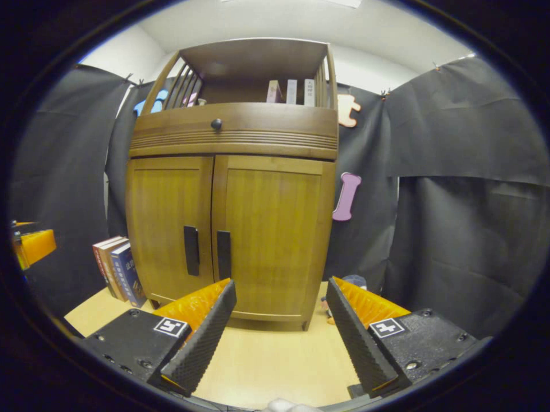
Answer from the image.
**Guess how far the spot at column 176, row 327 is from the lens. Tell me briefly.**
Roughly 6.2 centimeters.

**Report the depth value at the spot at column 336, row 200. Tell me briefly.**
Roughly 95.4 centimeters.

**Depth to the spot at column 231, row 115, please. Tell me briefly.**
Close to 39.3 centimeters.

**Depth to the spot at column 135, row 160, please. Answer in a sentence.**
It's about 38.3 centimeters away.

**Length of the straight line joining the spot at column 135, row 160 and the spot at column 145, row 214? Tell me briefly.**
17.6 centimeters or so.

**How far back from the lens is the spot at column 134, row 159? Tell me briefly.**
About 38.2 centimeters.

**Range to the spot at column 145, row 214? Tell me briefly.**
Looks like 41.0 centimeters.

